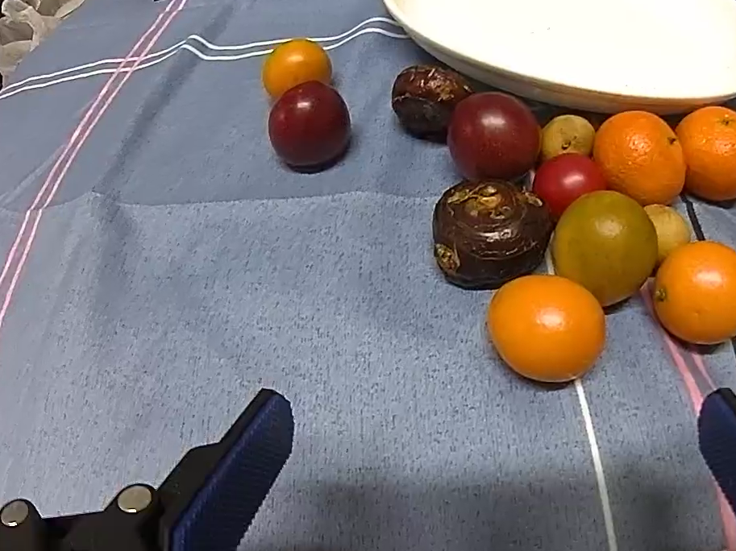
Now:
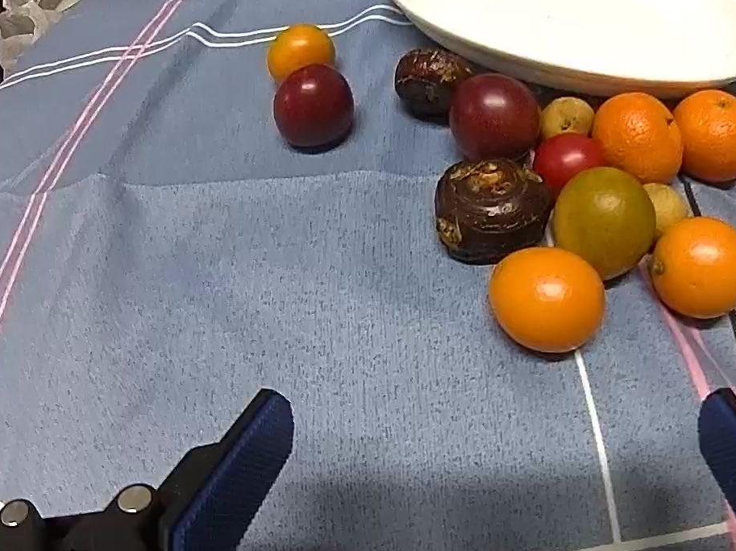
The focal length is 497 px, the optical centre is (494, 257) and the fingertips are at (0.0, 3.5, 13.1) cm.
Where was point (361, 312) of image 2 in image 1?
[358, 340]
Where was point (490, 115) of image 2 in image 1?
[489, 136]
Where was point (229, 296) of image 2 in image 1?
[225, 321]
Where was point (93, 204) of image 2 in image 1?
[87, 223]
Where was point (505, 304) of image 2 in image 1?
[504, 332]
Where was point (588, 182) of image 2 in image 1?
[589, 207]
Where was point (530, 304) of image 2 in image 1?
[529, 334]
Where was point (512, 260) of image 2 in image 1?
[511, 288]
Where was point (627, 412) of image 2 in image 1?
[628, 442]
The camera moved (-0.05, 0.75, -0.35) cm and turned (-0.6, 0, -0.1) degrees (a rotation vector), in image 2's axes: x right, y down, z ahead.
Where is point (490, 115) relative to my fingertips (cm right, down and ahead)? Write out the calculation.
Match in image 1: (489, 136)
Lens distortion: too large to triangulate
Depth by eye ≈ 19.5 cm
Right of the camera = (x - centre x) * depth / focal length = (490 - 494) * 19.5 / 497 = -0.2 cm
Down from the camera = (y - centre y) * depth / focal length = (115 - 257) * 19.5 / 497 = -5.6 cm
Offset = (right, down, depth) - fingertips = (-0.2, -5.6, 19.5) - (0.0, 3.5, 13.1) = (-0.2, -9.1, 6.4) cm
Would closing now pinch that exact spot? no
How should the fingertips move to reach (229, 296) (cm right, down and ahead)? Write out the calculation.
Match in image 1: (225, 321)
Lens distortion: too large to triangulate
Depth by eye ≈ 17.1 cm
Right of the camera ≈ -10.2 cm
Down from the camera ≈ 1.5 cm
Offset = (right, down, depth) - fingertips = (-10.2, 1.5, 17.1) - (0.0, 3.5, 13.1) = (-10.2, -2.0, 4.0) cm
Would closing now pinch that exact spot? no
